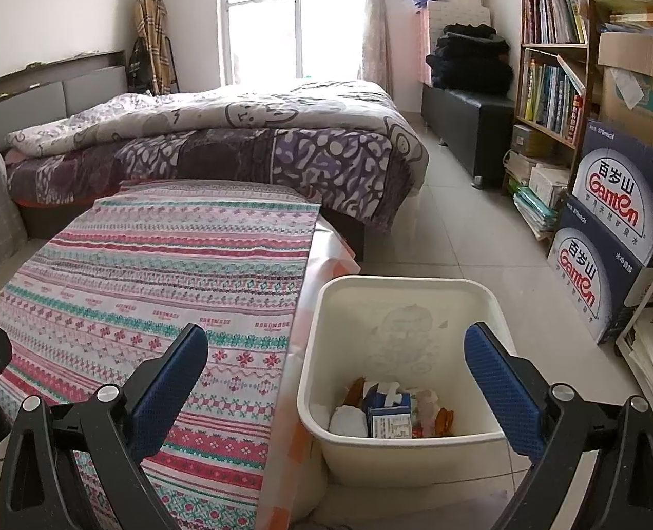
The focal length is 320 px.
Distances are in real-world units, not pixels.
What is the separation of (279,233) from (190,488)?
39.6 centimetres

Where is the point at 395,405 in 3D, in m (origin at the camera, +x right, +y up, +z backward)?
(0.105, -0.221, -0.454)

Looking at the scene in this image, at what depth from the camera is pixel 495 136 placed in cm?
110.5

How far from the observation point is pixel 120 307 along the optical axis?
0.37 metres

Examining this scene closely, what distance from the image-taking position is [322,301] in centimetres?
38.2

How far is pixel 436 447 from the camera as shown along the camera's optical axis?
0.753 feet

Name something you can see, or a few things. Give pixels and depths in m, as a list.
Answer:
- striped patterned cloth (158, 274): 0.426 m
- cream plastic bin (405, 456): 0.267 m

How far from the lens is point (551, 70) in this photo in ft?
2.46

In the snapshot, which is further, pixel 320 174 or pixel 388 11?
pixel 388 11

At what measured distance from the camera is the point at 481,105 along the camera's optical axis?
1053 mm

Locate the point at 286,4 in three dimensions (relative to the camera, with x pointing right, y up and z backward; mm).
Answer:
(-378, 2232, -2039)

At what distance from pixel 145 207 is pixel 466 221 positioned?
1.01 m

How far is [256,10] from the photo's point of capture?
6.842 feet

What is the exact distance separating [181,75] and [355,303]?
308.2 cm

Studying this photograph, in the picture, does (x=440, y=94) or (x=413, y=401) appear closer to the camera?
(x=413, y=401)

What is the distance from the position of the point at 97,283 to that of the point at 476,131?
136.4 centimetres

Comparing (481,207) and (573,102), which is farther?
(481,207)

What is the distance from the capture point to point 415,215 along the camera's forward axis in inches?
43.26
